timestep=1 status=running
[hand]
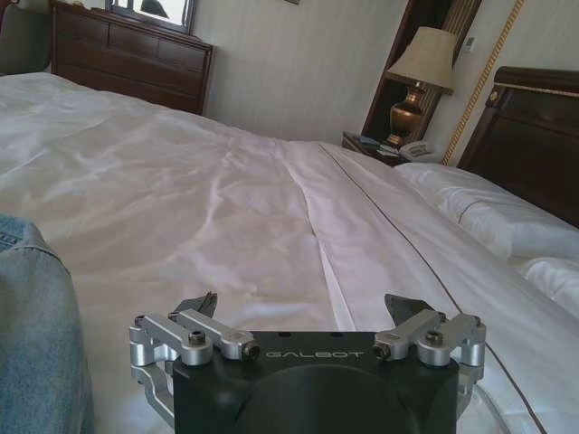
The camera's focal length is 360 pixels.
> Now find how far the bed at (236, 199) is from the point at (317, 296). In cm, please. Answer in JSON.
{"value_cm": 34.5}
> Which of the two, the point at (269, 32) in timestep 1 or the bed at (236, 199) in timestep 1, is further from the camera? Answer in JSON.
{"value": "point at (269, 32) in timestep 1"}
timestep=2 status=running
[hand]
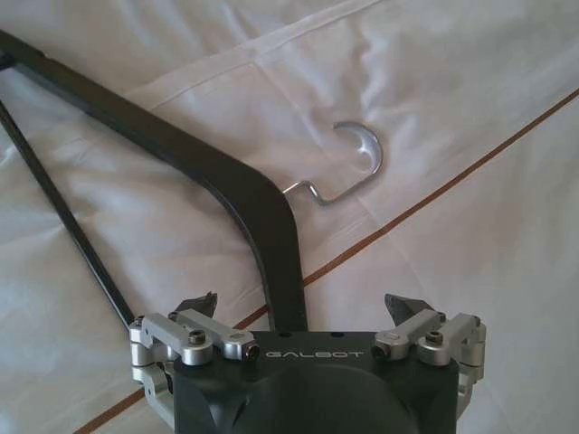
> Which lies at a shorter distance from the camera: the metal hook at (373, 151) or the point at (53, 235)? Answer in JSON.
{"value": "point at (53, 235)"}
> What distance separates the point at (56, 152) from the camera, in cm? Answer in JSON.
{"value_cm": 24.3}
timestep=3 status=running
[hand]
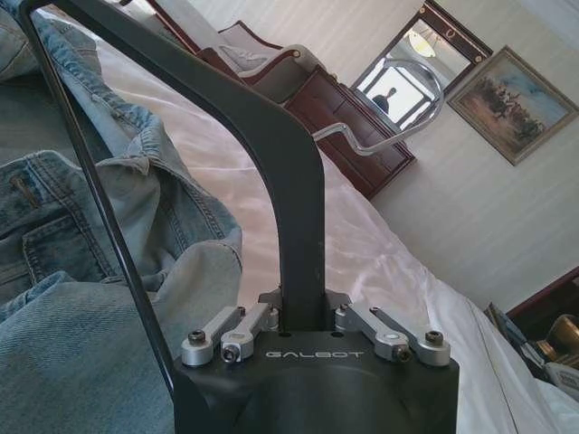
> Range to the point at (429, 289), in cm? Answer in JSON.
{"value_cm": 126.6}
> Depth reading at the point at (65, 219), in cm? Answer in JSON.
{"value_cm": 33.7}
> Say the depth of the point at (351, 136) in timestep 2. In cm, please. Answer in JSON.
{"value_cm": 29.1}
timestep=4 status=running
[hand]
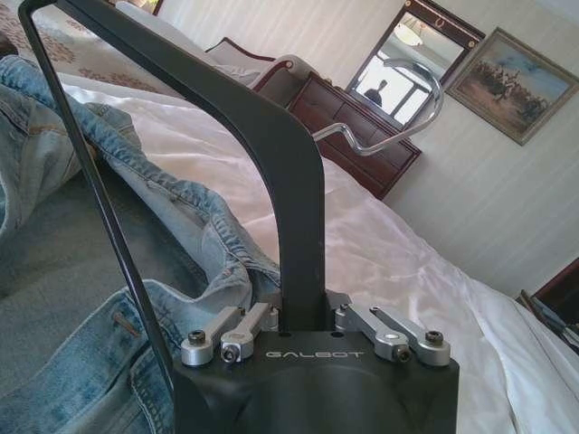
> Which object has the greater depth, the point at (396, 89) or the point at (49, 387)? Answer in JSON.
{"value": "point at (396, 89)"}
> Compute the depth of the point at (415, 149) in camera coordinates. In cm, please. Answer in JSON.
{"value_cm": 285.8}
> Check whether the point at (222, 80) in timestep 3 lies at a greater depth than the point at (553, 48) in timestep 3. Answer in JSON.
{"value": false}
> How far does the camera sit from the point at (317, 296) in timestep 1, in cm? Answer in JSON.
{"value_cm": 56.8}
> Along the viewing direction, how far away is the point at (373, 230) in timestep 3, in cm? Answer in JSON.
{"value_cm": 130.5}
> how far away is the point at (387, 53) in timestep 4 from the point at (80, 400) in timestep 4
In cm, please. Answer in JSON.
{"value_cm": 353.6}
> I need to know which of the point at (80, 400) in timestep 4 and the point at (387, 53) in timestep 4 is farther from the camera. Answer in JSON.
{"value": "point at (387, 53) in timestep 4"}
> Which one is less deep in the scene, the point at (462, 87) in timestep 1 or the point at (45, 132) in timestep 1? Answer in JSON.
{"value": "point at (45, 132) in timestep 1"}
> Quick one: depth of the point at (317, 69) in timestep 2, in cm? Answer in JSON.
{"value_cm": 29.7}
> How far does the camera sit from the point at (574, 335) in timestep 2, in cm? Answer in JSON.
{"value_cm": 28.3}
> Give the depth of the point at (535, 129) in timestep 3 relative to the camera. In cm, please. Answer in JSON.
{"value_cm": 293.7}
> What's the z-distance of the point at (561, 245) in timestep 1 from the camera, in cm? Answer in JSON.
{"value_cm": 114.8}
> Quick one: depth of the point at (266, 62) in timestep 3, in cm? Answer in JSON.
{"value_cm": 296.5}
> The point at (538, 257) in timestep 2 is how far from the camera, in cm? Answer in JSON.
{"value_cm": 28.8}
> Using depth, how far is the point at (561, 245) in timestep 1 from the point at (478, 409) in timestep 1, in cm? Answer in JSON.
{"value_cm": 102.8}
